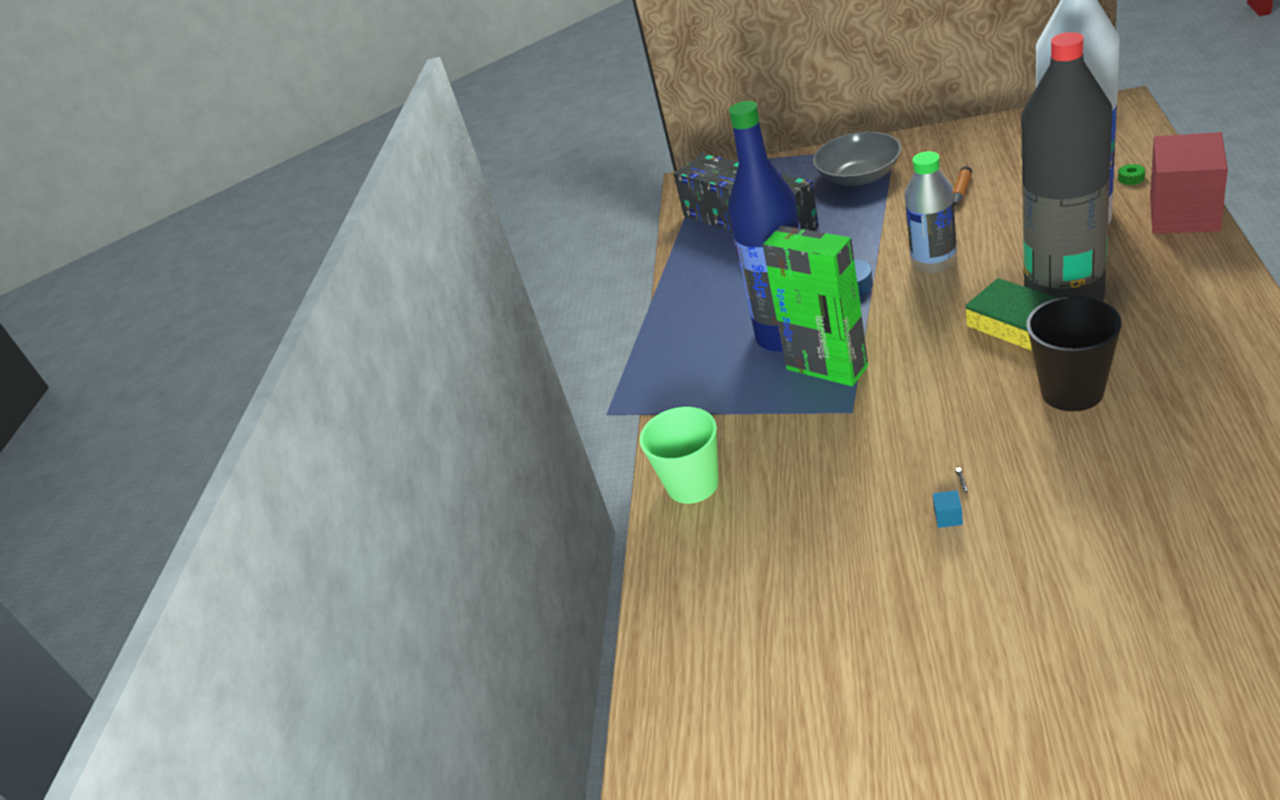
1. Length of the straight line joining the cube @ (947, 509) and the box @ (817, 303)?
Approximately 0.27 meters.
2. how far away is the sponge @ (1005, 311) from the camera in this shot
1.22 meters.
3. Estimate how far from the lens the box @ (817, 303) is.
1.17 meters or so.
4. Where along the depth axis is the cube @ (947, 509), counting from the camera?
The cube @ (947, 509) sits about 1.03 meters away.
